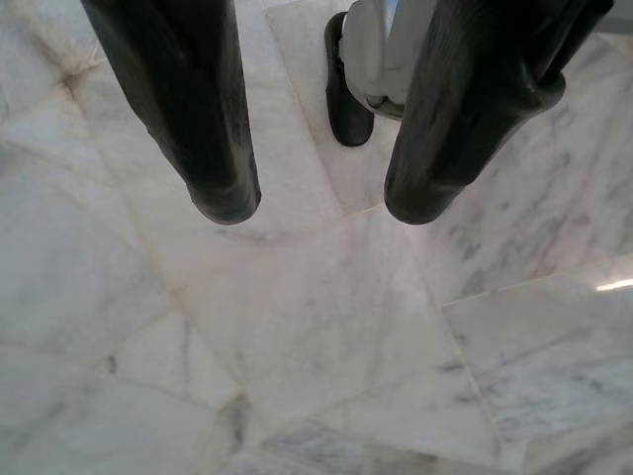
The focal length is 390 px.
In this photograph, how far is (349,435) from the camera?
2.389ft

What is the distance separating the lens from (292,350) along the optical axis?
0.688 meters

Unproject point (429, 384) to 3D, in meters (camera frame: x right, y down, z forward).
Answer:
(0.203, 0.275, 0.719)

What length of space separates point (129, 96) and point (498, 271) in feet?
2.349

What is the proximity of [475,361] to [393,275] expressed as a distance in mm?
234

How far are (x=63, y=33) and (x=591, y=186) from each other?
868mm

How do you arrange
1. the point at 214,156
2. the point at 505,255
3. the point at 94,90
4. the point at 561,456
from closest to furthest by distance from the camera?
1. the point at 214,156
2. the point at 94,90
3. the point at 505,255
4. the point at 561,456

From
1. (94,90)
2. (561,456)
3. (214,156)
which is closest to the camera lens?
(214,156)

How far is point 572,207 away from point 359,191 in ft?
1.227

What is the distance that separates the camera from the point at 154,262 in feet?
2.104

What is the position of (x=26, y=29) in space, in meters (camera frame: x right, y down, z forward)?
(-0.418, -0.294, 0.555)

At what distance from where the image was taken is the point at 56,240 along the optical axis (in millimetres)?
622

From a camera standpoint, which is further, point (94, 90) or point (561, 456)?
point (561, 456)

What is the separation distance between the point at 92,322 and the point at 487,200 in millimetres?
695

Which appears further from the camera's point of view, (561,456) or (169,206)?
(561,456)

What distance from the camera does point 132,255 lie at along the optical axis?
63.6cm

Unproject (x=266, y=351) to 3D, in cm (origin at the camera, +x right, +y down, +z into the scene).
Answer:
(-9.3, 20.4, 68.5)

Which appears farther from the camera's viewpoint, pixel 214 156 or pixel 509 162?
pixel 509 162

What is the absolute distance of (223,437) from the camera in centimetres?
71.4

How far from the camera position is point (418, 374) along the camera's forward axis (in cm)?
71.3

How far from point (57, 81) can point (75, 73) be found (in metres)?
0.029

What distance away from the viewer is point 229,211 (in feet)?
0.302

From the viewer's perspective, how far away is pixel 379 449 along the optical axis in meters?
0.740
